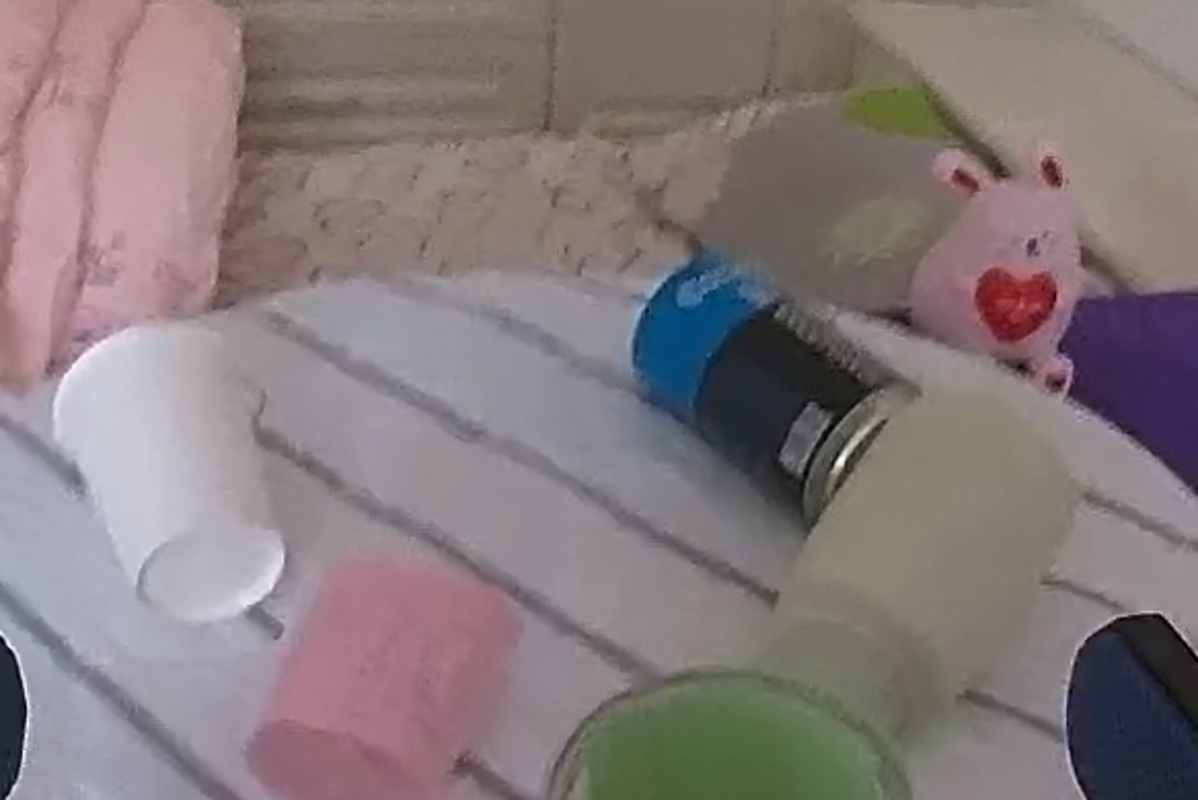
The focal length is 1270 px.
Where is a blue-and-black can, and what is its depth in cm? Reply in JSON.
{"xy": [742, 360], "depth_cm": 46.6}
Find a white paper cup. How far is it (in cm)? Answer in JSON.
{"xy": [148, 416], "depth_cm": 40.5}
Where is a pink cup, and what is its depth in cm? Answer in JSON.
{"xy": [387, 685], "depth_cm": 32.6}
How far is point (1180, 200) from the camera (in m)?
1.281
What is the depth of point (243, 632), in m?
0.401
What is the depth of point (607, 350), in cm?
55.8
